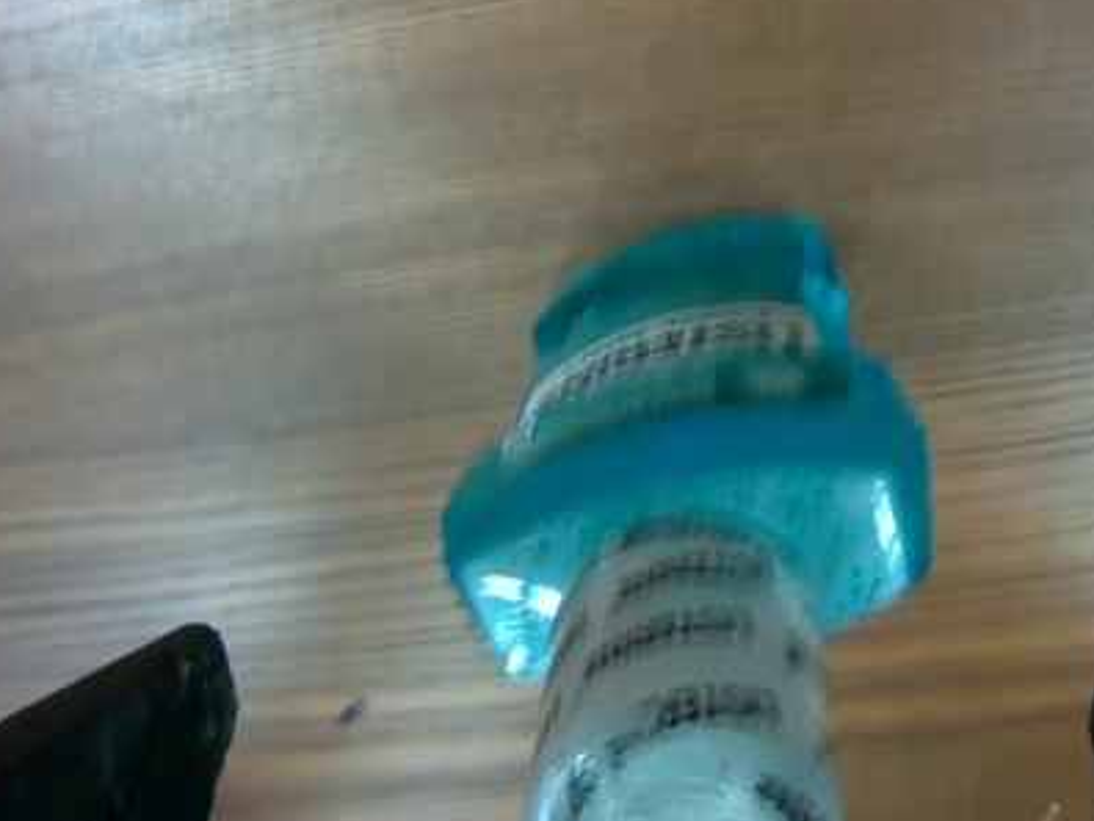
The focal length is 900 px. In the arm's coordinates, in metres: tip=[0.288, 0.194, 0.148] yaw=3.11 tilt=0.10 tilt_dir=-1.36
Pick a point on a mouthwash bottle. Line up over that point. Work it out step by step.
Mouthwash bottle: at (686, 521)
Where the gripper would land: (666, 557)
Error right in the image: about 0.003 m
Error up in the image: about 0.001 m
Image right, in the arm's axes = (cos(yaw), sin(yaw)) = (cos(3.11), sin(3.11)) = (-1.000, 0.032)
Image up, in the arm's axes = (-sin(yaw), cos(yaw)) = (-0.032, -1.000)
Move = error right * image right + error up * image up = 0.003 * (-1.000, 0.032) + 0.001 * (-0.032, -1.000) = (-0.003, -0.001) m
New position = tip + move = (0.288, 0.194) + (-0.003, -0.001) = (0.285, 0.193) m
Length of the move = sqrt((-0.003)^2 + (-0.001)^2) = 0.003 m
Lined up before moving (within 0.02 m)? 0.003 < 0.02, so yes
